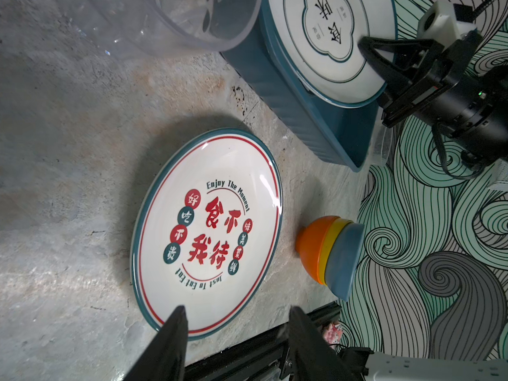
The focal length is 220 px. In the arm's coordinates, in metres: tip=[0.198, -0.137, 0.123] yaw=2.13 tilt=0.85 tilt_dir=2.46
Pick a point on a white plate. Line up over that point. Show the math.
White plate: at (208, 222)
Spot straight below the gripper: (137, 246)
Error right in the picture ≈ 0.082 m
Error up in the picture ≈ -0.010 m (measured in the arm's xy plane; from this camera angle, the point appears above the landing spot)
Picture right, in the arm's axes = (cos(yaw), sin(yaw)) = (cos(2.13), sin(2.13)) = (-0.531, 0.848)
Picture up, in the arm's axes = (-sin(yaw), cos(yaw)) = (-0.848, -0.531)
Move = error right × picture right + error up × picture up = 0.082 × (-0.531, 0.848) + (-0.010) × (-0.848, -0.531) = (-0.035, 0.075) m
Target = tip + move = (0.198, -0.137) + (-0.035, 0.075) = (0.163, -0.062) m
Length of the move = √((-0.035)² + 0.075²) = 0.083 m
Lined up to begin with (within 0.02 m)? 0.083 ≥ 0.02, so no
